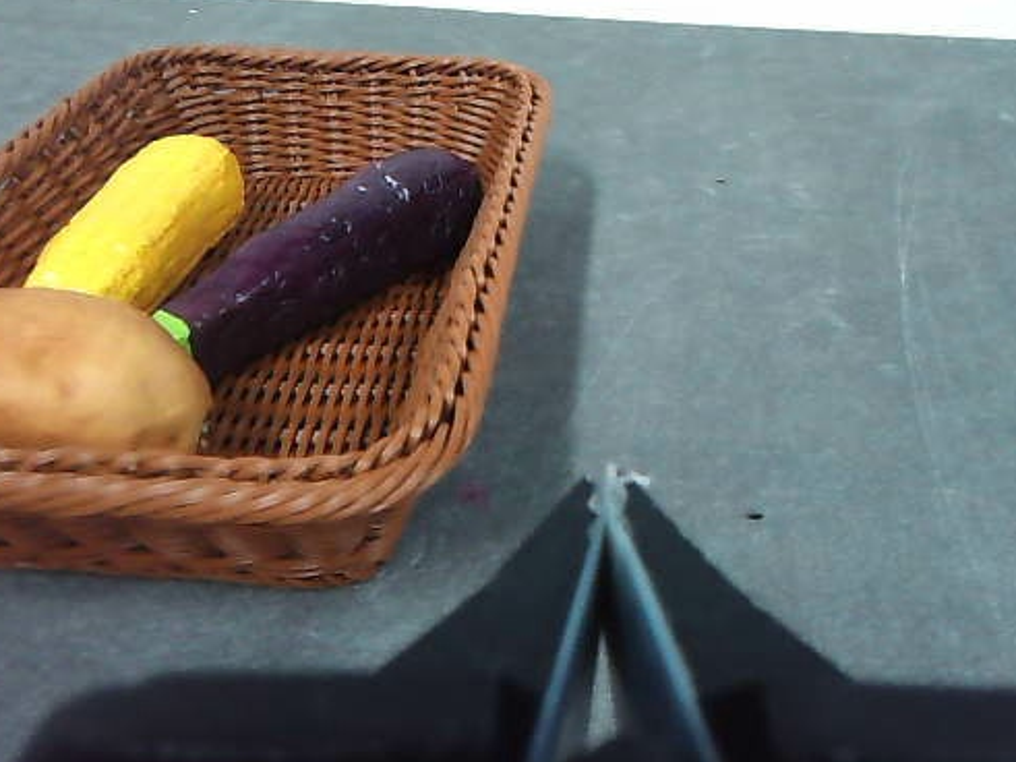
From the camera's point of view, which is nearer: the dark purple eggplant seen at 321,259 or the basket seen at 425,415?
The basket.
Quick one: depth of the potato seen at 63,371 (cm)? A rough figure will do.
23 centimeters.
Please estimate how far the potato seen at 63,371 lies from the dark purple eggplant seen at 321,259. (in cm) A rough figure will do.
11 centimeters.
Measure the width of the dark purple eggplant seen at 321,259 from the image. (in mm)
40 millimeters.
